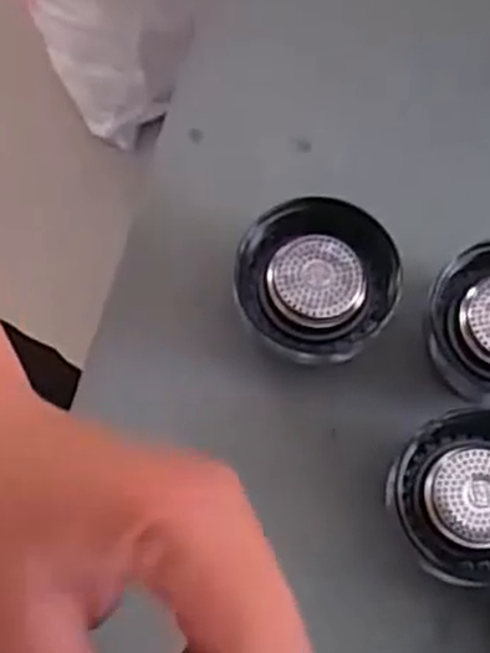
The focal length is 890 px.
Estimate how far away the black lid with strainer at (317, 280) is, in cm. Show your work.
Edges: (233, 280), (401, 280)
Physical span: about 7.2 cm
Span in pixels = 401 - 233 = 168 px
Distance = focal length * physical span / span in pixels = 890 * 7.2 / 168 = 38.1 cm
